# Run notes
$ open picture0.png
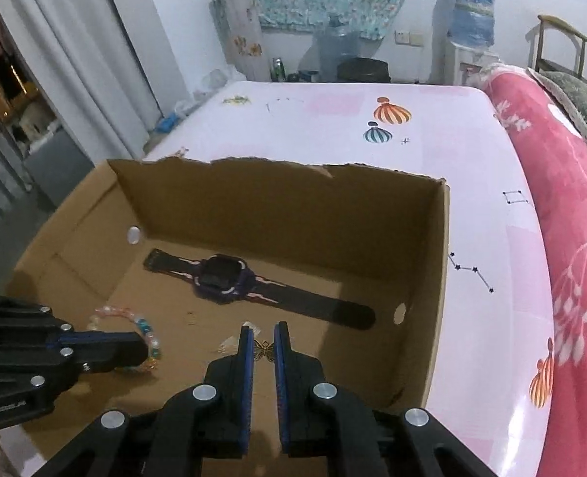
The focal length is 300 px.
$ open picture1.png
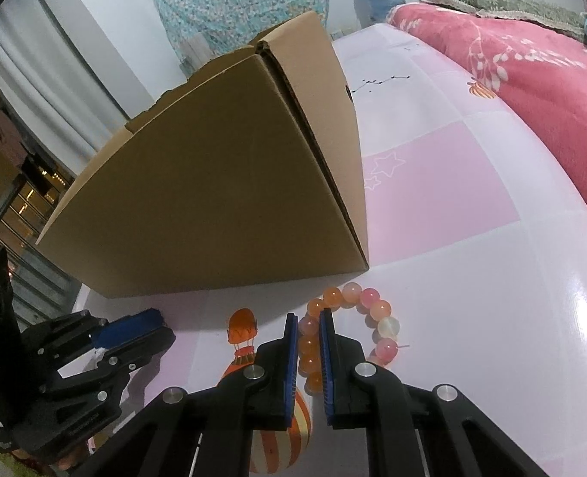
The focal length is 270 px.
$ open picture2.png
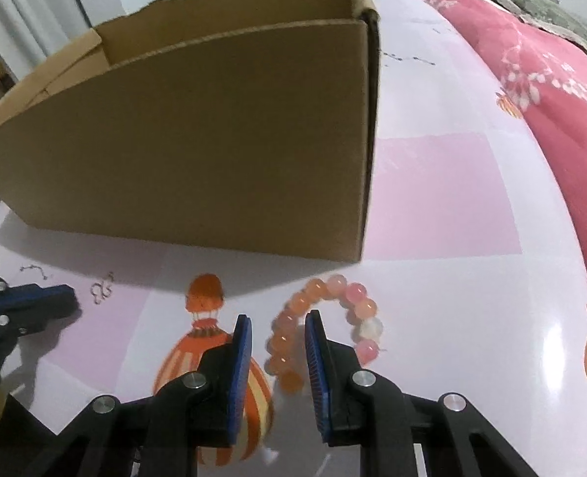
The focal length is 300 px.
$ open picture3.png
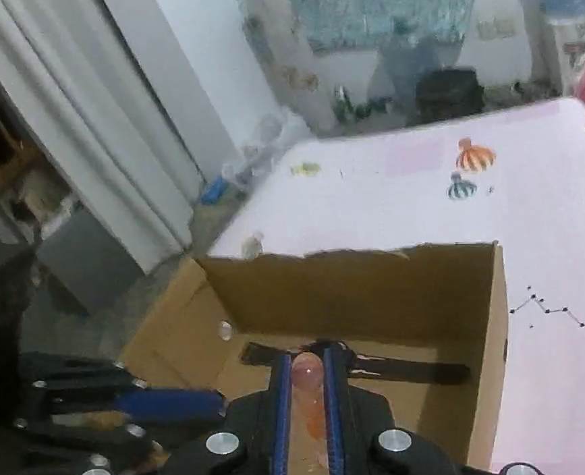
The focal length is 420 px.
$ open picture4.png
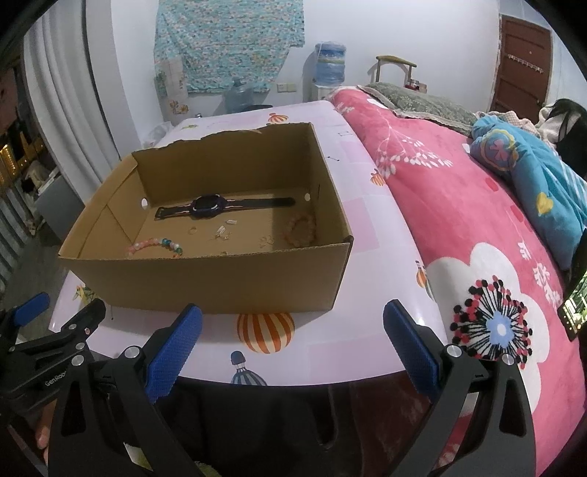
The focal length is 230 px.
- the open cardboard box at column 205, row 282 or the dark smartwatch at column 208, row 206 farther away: The dark smartwatch
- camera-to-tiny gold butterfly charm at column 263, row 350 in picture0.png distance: 0.217 m
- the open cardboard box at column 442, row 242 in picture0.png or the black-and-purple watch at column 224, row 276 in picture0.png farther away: The black-and-purple watch
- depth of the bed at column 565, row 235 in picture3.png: 0.354 m
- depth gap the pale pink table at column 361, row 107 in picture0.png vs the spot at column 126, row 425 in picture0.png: 0.398 m
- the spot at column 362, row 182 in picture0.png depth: 0.171 m
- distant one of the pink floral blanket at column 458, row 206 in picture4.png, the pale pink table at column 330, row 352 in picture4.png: The pink floral blanket
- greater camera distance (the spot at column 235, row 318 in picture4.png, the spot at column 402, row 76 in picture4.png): The spot at column 402, row 76 in picture4.png
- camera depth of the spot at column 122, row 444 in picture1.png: 0.040 m
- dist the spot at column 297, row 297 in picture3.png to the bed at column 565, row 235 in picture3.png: 0.280 m
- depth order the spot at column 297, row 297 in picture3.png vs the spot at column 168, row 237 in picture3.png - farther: The spot at column 168, row 237 in picture3.png
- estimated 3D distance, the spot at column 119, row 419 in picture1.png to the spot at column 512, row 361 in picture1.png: 0.264 m
